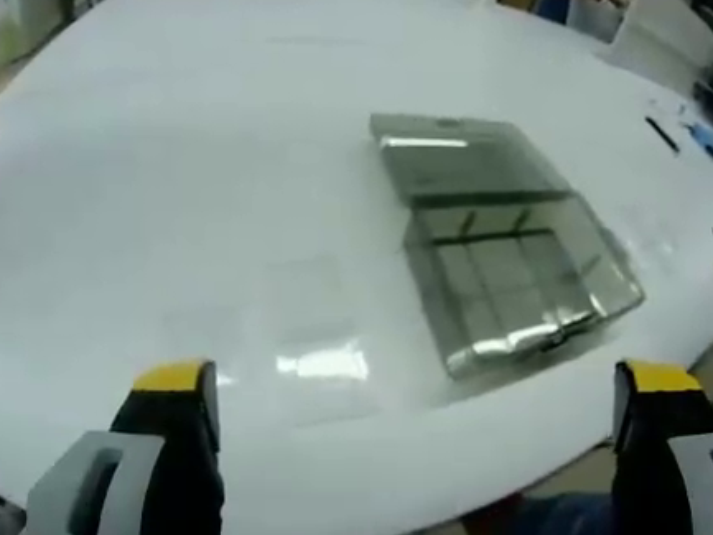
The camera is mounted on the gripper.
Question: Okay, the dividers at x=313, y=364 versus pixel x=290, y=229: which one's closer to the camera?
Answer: the dividers at x=313, y=364

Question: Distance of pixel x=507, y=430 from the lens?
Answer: 7.6 inches

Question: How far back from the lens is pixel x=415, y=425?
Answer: 7.5 inches

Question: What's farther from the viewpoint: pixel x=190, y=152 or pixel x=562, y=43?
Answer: pixel x=562, y=43

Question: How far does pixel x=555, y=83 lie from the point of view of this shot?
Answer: 20.3 inches

